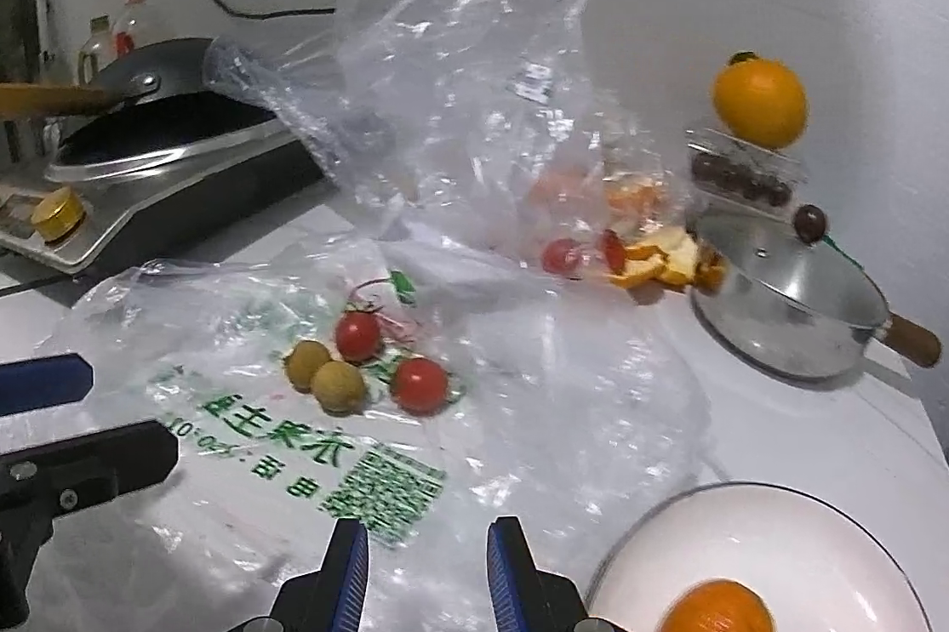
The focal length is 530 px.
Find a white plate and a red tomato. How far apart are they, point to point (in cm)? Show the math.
White plate: at (833, 589), depth: about 17.3 cm
Red tomato: at (417, 381), depth: about 26.2 cm
Difference across the image: about 21.3 cm
Depth difference = 26.2 - 17.3 = 8.9 cm
Distance = sqrt(difference across the image^2 + depth difference^2) = sqrt(21.3^2 + 8.9^2) = 23.1 cm
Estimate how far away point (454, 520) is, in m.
0.22
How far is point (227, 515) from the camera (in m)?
0.22
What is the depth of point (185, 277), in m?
0.29
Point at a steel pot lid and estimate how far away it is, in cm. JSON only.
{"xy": [814, 277], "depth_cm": 32.4}
